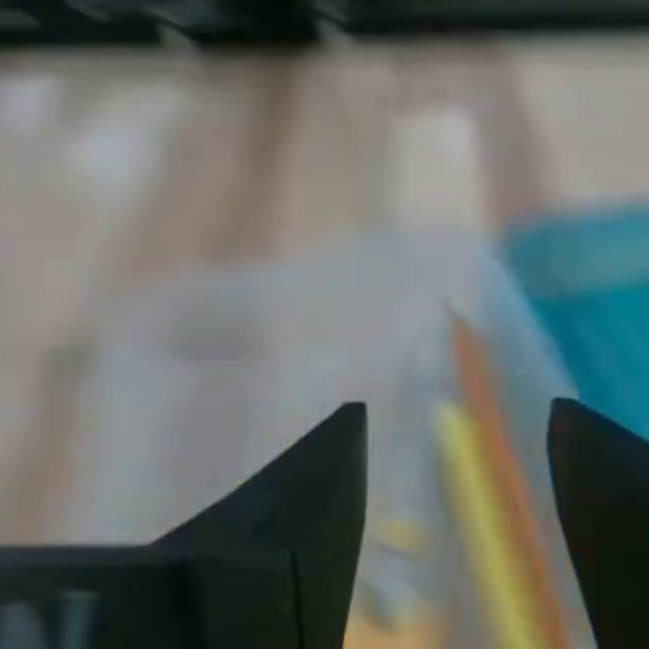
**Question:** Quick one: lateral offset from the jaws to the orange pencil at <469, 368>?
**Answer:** right: 1.6 cm

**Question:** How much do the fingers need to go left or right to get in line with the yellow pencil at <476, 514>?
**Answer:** right: 1.4 cm

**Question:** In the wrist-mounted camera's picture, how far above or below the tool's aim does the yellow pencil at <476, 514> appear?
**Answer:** down: 6.2 cm

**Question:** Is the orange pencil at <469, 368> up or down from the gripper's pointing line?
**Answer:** down

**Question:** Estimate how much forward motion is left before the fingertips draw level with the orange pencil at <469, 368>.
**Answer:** 10.6 cm

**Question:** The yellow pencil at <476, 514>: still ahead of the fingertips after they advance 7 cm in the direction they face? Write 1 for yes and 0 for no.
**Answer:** 0

